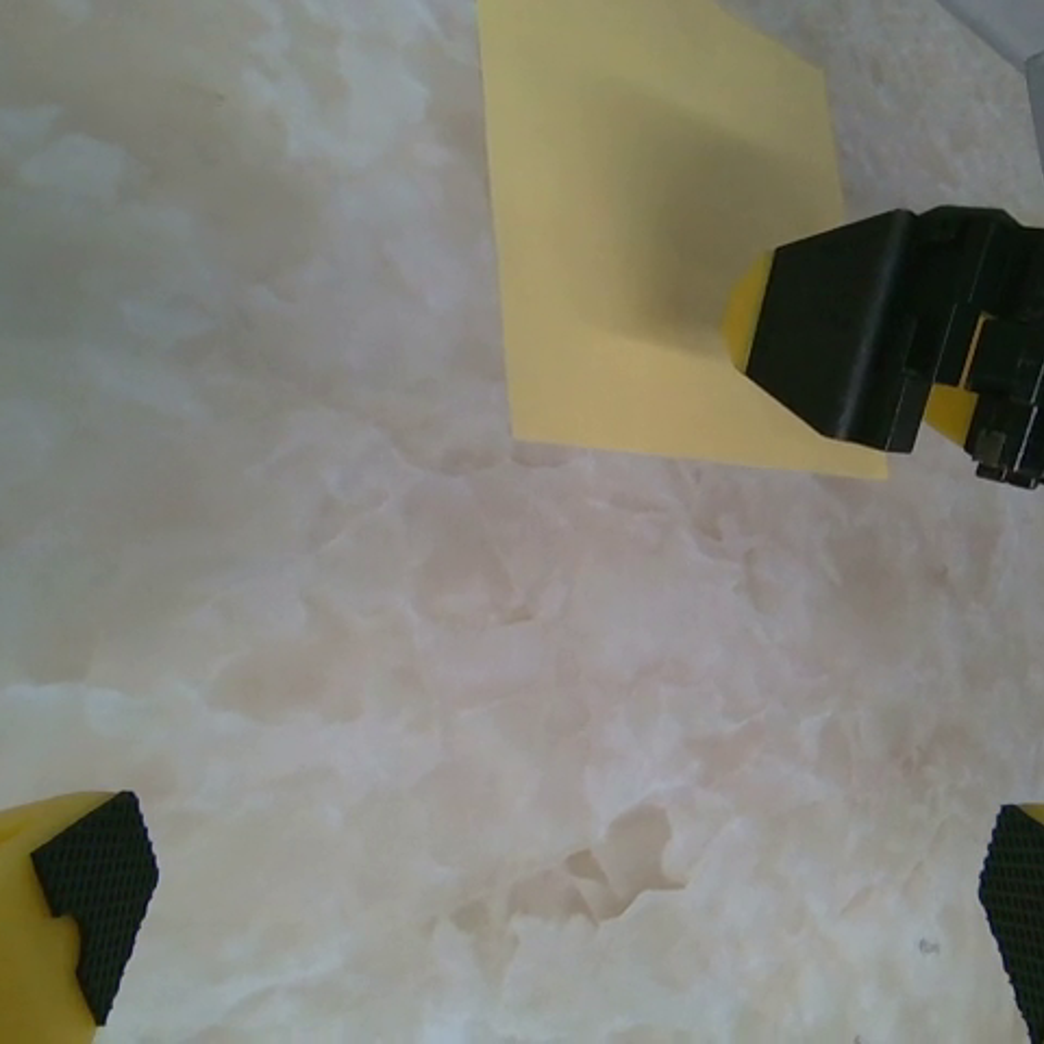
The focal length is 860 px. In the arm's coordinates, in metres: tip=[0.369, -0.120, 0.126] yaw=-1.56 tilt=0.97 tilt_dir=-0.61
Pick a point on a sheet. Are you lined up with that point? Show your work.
Sheet: pixel (629, 218)
Spot straight below the gripper: (217, 807)
Offset right in the picture ≈ 0.115 m
Offset up in the picture ≈ 0.190 m
Picture right, in the arm's axes = (cos(yaw), sin(yaw)) = (cos(-1.56), sin(-1.56)) = (0.011, -1.000)
Picture up, in the arm's axes = (-sin(yaw), cos(yaw)) = (1.000, 0.011)
Move = offset right × picture right + offset up × picture up = 0.115 × (0.011, -1.000) + 0.190 × (1.000, 0.011) = (0.191, -0.113) m
Goal = tip + move = (0.369, -0.120) + (0.191, -0.113) = (0.560, -0.233) m
Distance to move = √(0.191² + (-0.113)²) = 0.222 m
Lined up (within 0.02 m)? 0.222 ≥ 0.02, so no
